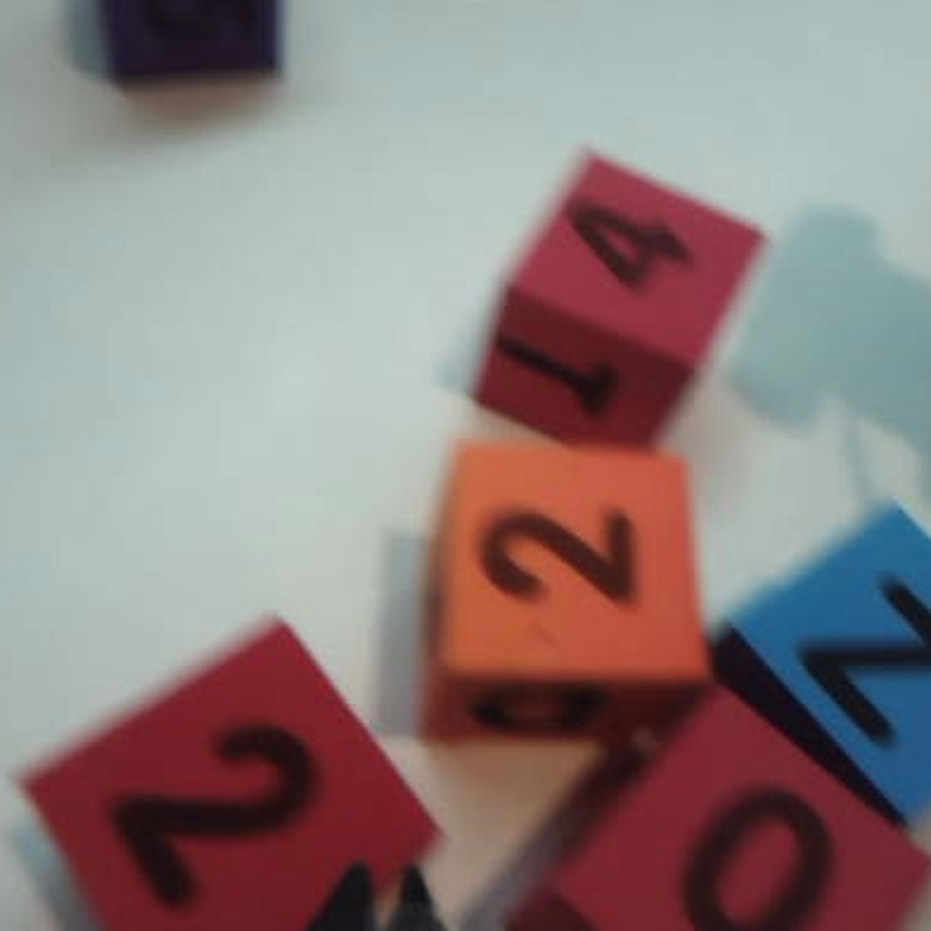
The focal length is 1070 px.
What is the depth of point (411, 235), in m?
0.310
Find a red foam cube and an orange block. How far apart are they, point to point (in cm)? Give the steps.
Red foam cube: pixel (207, 818), depth ≈ 17.5 cm
Orange block: pixel (564, 593), depth ≈ 20.5 cm
Gap in the image plane ≈ 6.9 cm
Depth gap = 20.5 − 17.5 = 3.0 cm
Straight-line distance = √(gap in the image plane² + depth gap²) = √(6.9² + 3.0²) = 7.5 cm
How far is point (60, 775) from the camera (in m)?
0.175
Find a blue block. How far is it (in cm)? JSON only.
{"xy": [880, 659], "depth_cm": 20.8}
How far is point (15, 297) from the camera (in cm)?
27.9
